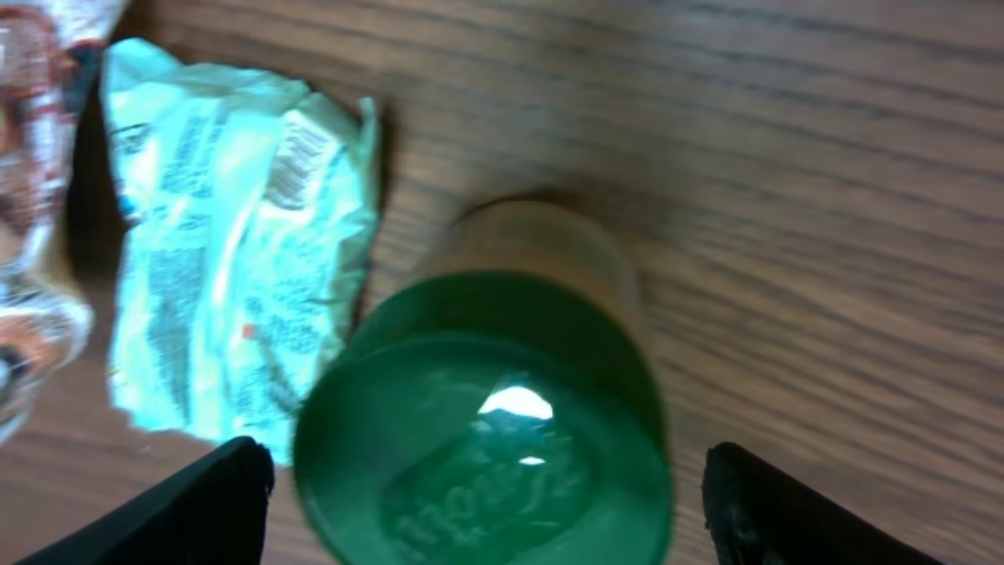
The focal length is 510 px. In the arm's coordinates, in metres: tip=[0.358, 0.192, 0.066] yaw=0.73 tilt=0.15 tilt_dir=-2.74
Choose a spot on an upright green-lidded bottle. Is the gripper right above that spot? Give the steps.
Upright green-lidded bottle: pixel (487, 426)
Going straight down, the gripper lands at: (496, 467)
Error right in the image ≈ 0.001 m
Error up in the image ≈ 0.021 m
Image right, in the arm's axes = (cos(yaw), sin(yaw)) = (cos(0.73), sin(0.73)) = (0.745, 0.667)
Image up, in the arm's axes = (-sin(yaw), cos(yaw)) = (-0.667, 0.745)
Move = error right × image right + error up × image up = 0.001 × (0.745, 0.667) + 0.021 × (-0.667, 0.745) = (-0.013, 0.016) m
Target = tip + move = (0.358, 0.192) + (-0.013, 0.016) = (0.345, 0.208) m
Length of the move = √((-0.013)² + 0.016²) = 0.021 m
Lined up (within 0.02 m)? 0.021 ≥ 0.02, so no
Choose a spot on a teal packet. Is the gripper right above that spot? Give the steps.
Teal packet: pixel (236, 267)
Going straight down, the gripper lands at: (496, 467)
Error right in the image ≈ -0.084 m
Error up in the image ≈ 0.017 m
Image right, in the arm's axes = (cos(yaw), sin(yaw)) = (cos(0.73), sin(0.73)) = (0.745, 0.667)
Image up, in the arm's axes = (-sin(yaw), cos(yaw)) = (-0.667, 0.745)
Move = error right × image right + error up × image up = -0.084 × (0.745, 0.667) + 0.017 × (-0.667, 0.745) = (-0.074, -0.043) m
Target = tip + move = (0.358, 0.192) + (-0.074, -0.043) = (0.284, 0.149) m
Length of the move = √((-0.074)² + (-0.043)²) = 0.086 m
Lined up (within 0.02 m)? 0.086 ≥ 0.02, so no
